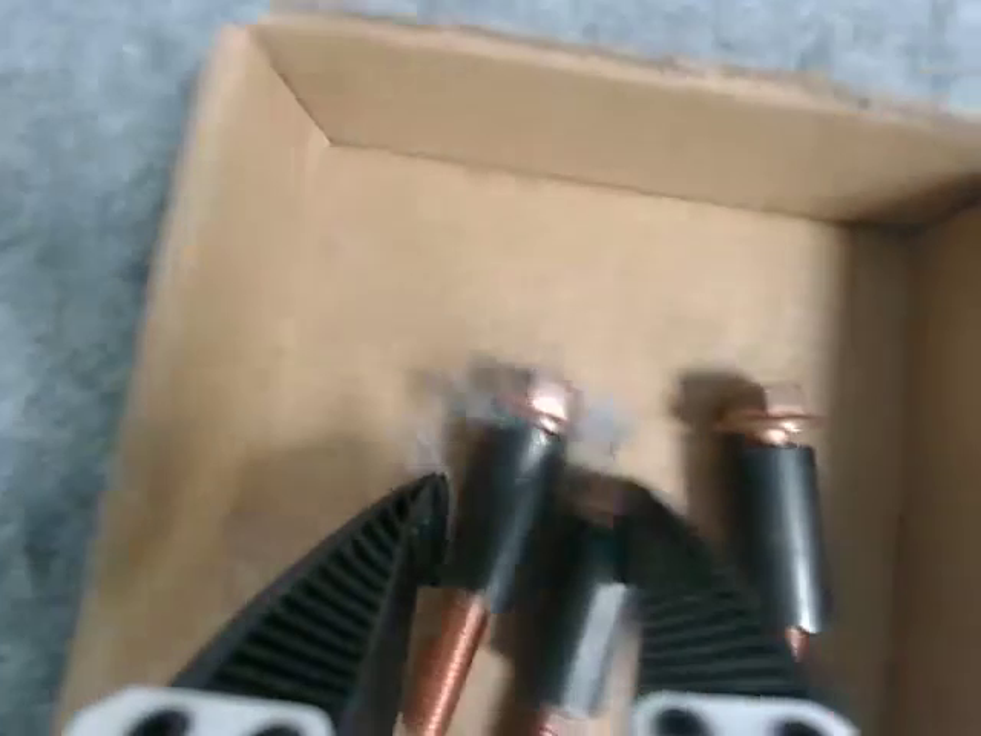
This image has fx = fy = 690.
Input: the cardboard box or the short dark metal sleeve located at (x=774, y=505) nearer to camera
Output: The short dark metal sleeve.
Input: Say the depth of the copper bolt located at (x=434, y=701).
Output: 5.2 inches.
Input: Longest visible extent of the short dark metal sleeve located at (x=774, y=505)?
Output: 1.3 inches.
